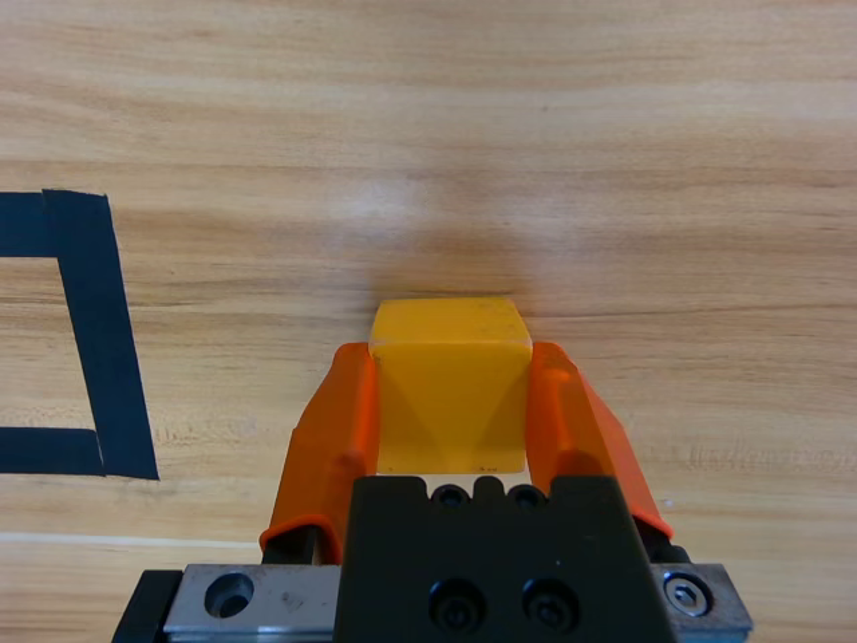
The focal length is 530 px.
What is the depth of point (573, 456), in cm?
10.1
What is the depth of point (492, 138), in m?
0.147
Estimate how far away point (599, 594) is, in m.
0.065
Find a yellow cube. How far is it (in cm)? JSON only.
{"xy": [450, 355], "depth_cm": 13.1}
